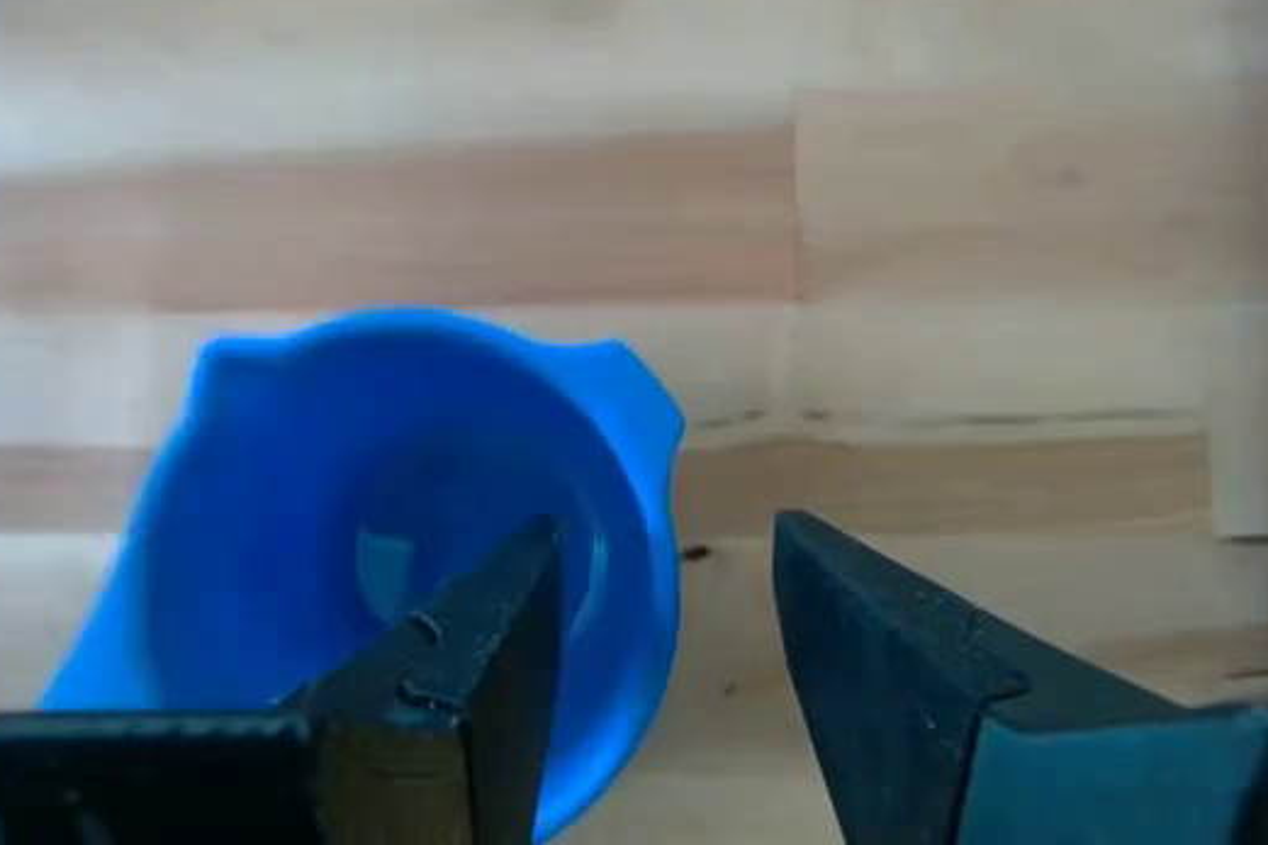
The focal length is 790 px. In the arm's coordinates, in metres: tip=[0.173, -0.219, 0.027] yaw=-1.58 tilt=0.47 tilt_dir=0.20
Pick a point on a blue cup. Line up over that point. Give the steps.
Blue cup: at (390, 429)
Spot straight below the gripper: (682, 543)
Gap right in the image ~ -0.051 m
Gap up in the image ~ 0.018 m
Image right, in the arm's axes = (cos(yaw), sin(yaw)) = (cos(-1.58), sin(-1.58)) = (-0.009, -1.000)
Image up, in the arm's axes = (-sin(yaw), cos(yaw)) = (1.000, -0.009)
Move = gap right * image right + gap up * image up = -0.051 * (-0.009, -1.000) + 0.018 * (1.000, -0.009) = (0.018, 0.051) m
New position = tip + move = (0.173, -0.219) + (0.018, 0.051) = (0.191, -0.168) m
Length of the move = sqrt(0.018**2 + 0.051**2) = 0.054 m
Lined up before the move (within 0.02 m)? 0.054 >= 0.02, so no
